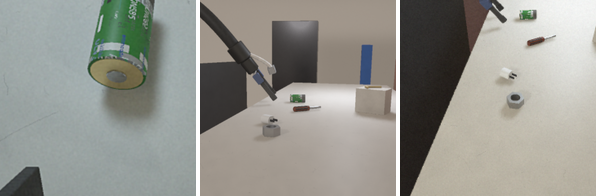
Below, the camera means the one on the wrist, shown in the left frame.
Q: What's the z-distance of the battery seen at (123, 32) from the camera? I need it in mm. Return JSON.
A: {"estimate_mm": 119}
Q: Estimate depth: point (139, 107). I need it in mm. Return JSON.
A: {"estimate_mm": 131}
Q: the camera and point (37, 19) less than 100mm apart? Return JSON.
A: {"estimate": false}
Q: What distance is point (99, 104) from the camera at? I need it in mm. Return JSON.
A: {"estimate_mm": 141}
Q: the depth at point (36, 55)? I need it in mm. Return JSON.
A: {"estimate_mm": 176}
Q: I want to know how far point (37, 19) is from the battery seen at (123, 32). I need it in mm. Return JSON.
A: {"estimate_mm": 99}
